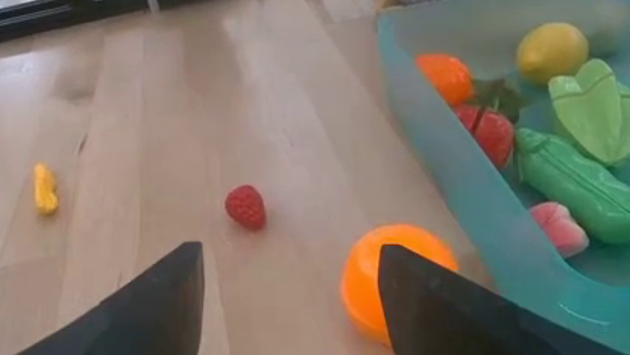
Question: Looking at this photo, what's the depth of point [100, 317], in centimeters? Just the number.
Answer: 6.5

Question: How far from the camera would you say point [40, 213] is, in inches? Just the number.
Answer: 12.9

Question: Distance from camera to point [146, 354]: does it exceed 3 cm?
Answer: yes

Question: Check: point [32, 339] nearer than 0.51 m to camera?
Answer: yes

